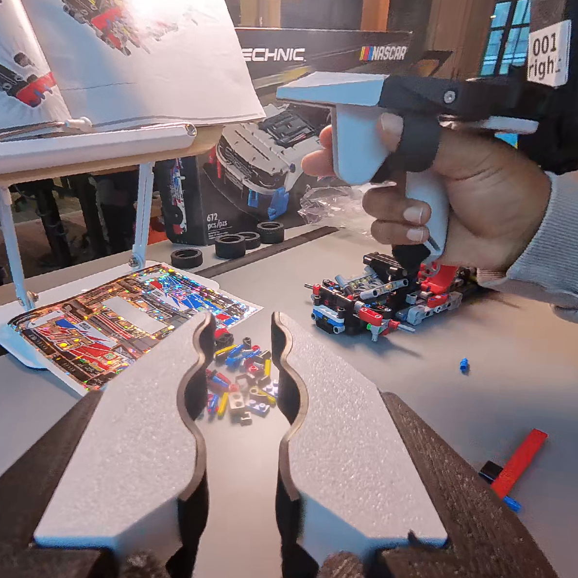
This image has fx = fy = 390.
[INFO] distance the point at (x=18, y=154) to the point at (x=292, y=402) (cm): 27.7
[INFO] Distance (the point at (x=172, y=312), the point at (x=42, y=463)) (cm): 33.9
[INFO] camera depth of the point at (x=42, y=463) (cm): 6.6
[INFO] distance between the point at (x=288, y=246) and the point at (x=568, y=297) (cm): 37.8
